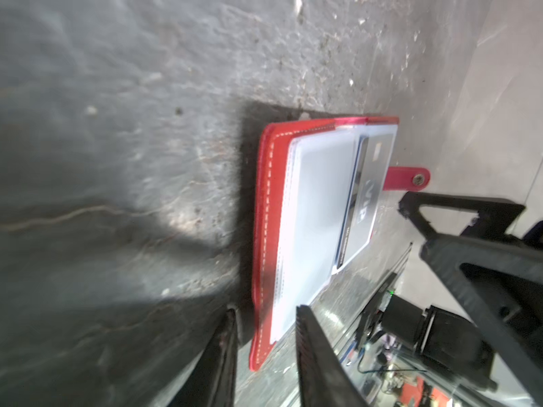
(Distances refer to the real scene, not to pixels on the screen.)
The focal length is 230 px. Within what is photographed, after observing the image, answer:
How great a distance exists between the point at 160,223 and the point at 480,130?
755mm

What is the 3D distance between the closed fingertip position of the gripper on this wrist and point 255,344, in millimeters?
16

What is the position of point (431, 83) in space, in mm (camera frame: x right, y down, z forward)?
(188, -132, 265)

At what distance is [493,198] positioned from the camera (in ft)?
0.585

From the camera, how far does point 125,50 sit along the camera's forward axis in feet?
0.147

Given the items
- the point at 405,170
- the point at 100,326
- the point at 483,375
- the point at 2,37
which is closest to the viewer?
the point at 2,37

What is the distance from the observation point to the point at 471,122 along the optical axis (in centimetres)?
56.6

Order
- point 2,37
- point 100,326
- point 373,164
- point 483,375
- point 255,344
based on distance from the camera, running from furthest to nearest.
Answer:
point 483,375
point 373,164
point 255,344
point 100,326
point 2,37

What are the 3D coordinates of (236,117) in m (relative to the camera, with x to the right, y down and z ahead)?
(-0.011, -0.025, 0.070)

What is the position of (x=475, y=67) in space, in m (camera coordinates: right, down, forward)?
(0.499, -0.312, 0.550)

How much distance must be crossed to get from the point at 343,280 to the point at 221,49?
0.209 metres

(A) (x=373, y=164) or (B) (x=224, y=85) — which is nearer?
(B) (x=224, y=85)

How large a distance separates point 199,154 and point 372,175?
129 millimetres

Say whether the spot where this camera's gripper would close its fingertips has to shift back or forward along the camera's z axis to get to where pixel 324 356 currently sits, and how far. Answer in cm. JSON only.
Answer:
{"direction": "back", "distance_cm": 2.7}

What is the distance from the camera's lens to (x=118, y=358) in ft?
0.215

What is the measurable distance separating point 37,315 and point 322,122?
0.326 feet

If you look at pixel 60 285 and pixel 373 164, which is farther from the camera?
pixel 373 164

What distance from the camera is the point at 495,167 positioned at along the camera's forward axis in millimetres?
548

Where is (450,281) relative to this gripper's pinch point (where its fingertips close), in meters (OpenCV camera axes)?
(0.094, -0.010, 0.023)

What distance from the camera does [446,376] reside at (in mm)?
335

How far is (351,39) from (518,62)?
2.272 feet

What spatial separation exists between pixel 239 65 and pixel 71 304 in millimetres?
71

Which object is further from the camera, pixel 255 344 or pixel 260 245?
pixel 255 344

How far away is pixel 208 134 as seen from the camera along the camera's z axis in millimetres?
65

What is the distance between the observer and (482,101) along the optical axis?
551 millimetres

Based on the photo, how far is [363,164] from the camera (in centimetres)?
13.7

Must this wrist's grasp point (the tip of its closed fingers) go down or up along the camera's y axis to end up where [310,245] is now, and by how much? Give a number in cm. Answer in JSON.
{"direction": "up", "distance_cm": 2.8}
